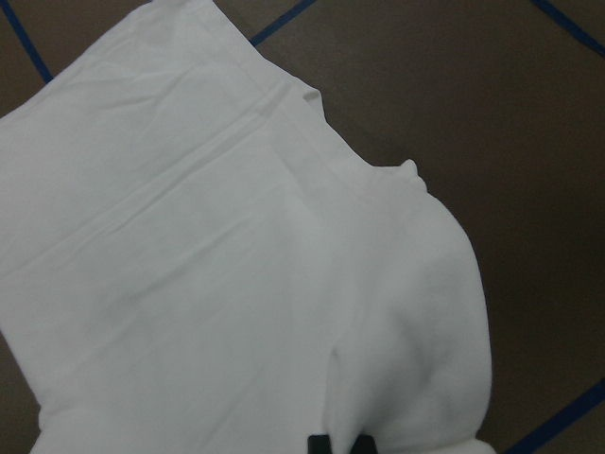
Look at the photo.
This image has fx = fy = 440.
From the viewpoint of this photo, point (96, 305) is 35 cm away.
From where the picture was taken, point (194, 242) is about 35 cm away.
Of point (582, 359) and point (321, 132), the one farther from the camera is point (321, 132).
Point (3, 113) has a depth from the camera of 45 cm.
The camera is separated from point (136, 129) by 40 cm.
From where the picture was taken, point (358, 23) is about 39 cm away.
